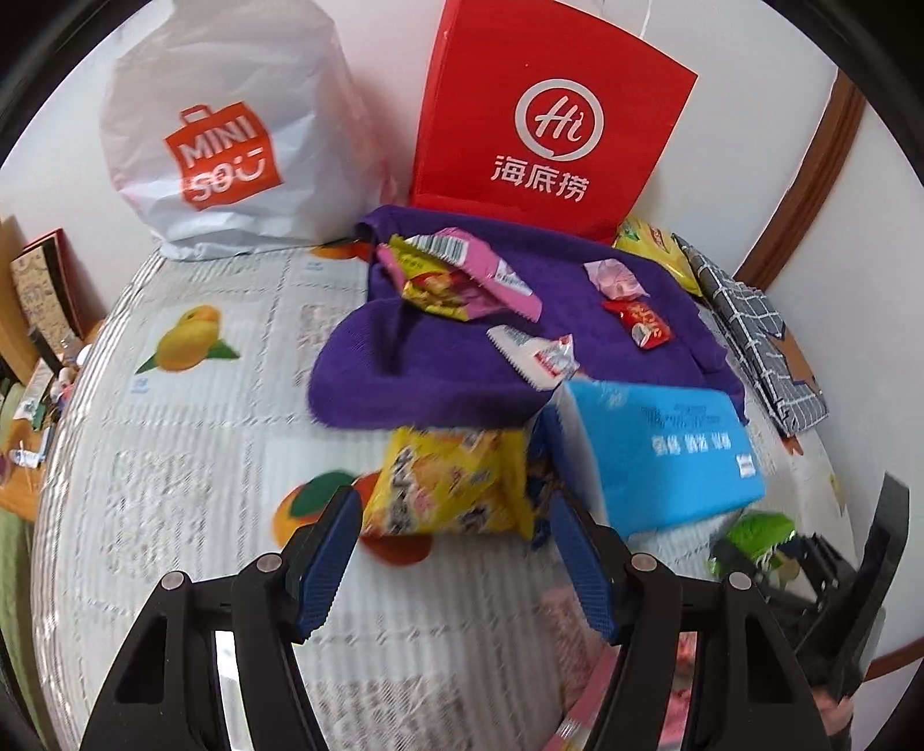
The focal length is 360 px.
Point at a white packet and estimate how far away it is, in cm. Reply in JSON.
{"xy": [537, 356], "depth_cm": 21.6}
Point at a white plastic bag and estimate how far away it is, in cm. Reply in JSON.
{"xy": [231, 139], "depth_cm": 17.1}
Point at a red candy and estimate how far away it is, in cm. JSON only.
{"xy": [644, 324], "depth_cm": 29.1}
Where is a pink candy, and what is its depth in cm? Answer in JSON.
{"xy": [615, 278], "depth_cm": 32.3}
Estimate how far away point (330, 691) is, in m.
0.115
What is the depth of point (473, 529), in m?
0.153
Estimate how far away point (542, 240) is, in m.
0.330
